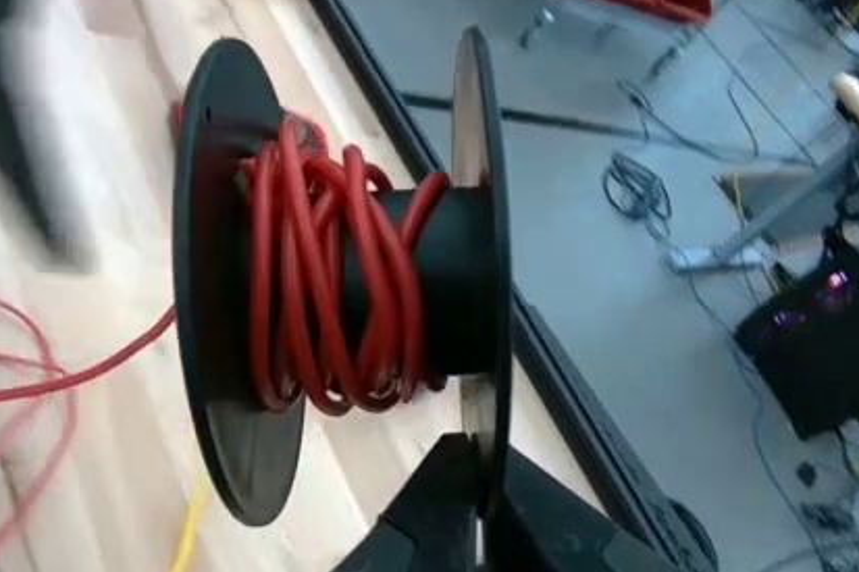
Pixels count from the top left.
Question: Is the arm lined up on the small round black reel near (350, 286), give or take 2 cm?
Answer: no

